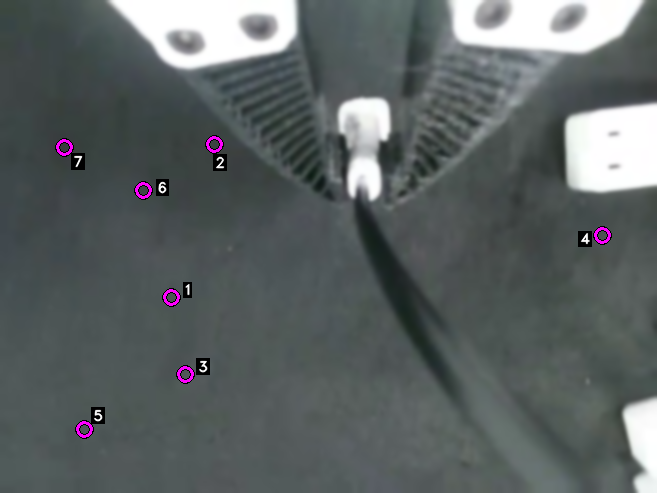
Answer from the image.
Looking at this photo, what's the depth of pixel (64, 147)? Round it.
19 cm
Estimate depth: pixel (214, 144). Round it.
19 cm
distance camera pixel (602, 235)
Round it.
20 cm
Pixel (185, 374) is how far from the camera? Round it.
21 cm
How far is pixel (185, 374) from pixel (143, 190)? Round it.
8 cm
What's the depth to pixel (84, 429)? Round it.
22 cm
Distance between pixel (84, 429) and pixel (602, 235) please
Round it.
25 cm
